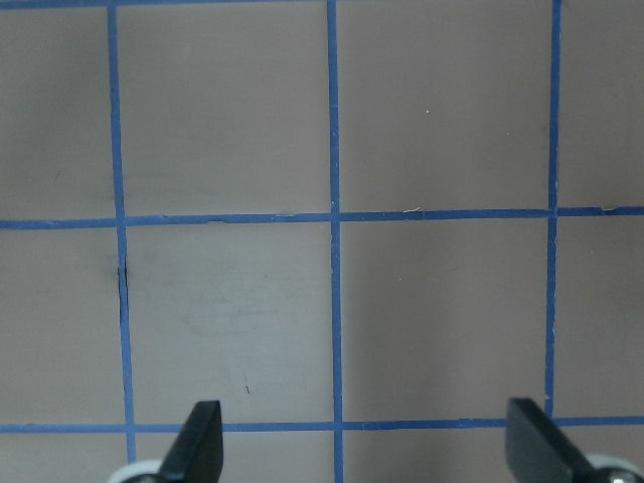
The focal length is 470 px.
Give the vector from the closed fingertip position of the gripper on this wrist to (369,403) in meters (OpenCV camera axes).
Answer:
(0.038, 0.127, 0.371)

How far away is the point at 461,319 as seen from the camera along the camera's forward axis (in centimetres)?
52.3

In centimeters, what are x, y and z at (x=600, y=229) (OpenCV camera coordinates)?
(30.3, -1.2, 51.4)

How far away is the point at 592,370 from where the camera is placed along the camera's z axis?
525mm

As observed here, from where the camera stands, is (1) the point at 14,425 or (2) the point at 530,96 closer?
(2) the point at 530,96

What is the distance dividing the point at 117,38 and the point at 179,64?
0.243 feet

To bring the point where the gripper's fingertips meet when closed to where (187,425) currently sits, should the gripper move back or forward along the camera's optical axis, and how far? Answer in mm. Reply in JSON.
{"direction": "back", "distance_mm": 32}

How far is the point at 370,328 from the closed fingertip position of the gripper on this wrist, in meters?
0.369

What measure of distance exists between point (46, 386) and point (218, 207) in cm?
28.9

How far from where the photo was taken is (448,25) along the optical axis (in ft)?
1.649

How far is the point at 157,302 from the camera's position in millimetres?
528

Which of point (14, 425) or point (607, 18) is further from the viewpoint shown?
point (14, 425)

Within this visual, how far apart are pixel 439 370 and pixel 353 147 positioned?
26.9 centimetres

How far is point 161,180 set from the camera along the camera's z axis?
0.519 m

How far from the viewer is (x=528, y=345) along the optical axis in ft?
1.719

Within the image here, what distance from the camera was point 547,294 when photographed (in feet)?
1.706

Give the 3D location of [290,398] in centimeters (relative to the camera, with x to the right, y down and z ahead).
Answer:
(-4.1, 18.1, 53.2)

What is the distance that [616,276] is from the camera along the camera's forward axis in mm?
517

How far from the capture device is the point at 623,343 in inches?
20.56

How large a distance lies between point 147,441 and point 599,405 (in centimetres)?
51.9

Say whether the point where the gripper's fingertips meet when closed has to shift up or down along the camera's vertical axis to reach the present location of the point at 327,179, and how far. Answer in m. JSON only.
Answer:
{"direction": "up", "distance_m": 0.126}

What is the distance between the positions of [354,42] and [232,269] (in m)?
0.283

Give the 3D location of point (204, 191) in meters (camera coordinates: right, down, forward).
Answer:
(-0.135, -0.055, 0.519)

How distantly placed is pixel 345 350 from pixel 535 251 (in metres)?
0.240
